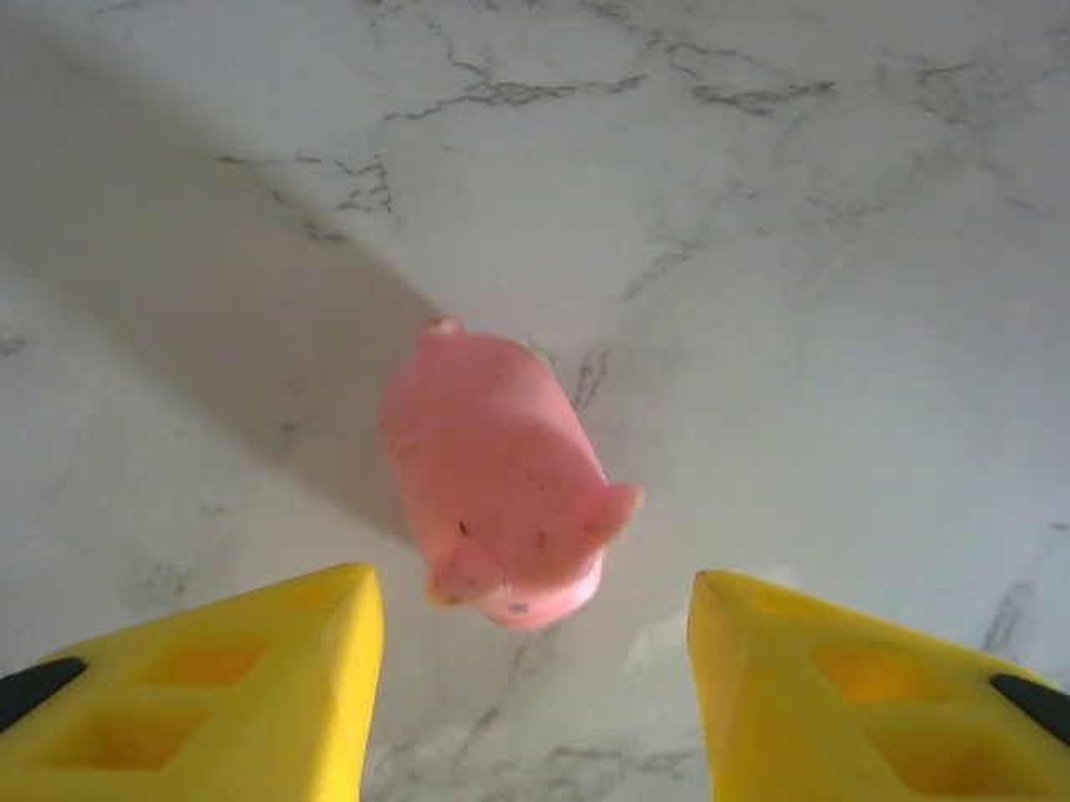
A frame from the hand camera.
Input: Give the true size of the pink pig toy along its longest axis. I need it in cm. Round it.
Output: 4 cm
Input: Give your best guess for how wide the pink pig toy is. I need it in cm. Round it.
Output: 3 cm
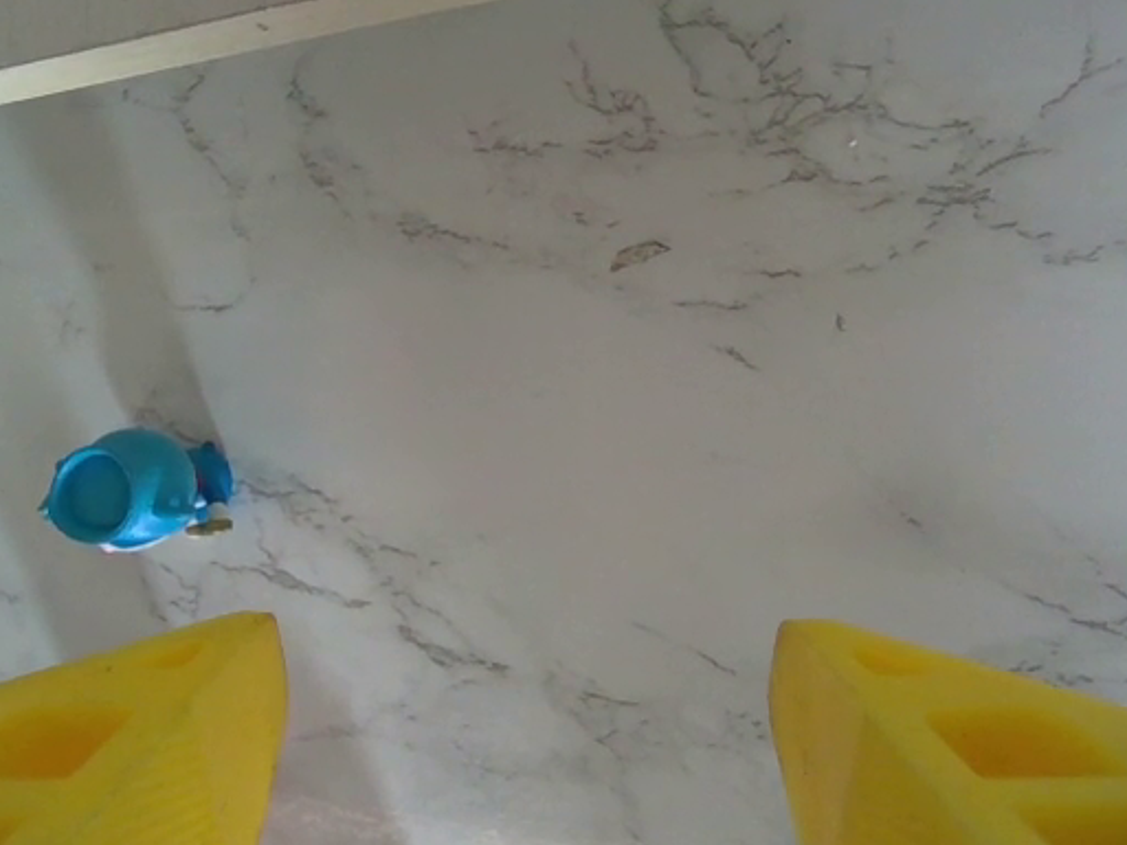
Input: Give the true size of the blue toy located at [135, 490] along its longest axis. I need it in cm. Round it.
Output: 4 cm
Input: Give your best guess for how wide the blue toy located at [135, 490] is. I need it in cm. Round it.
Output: 3 cm
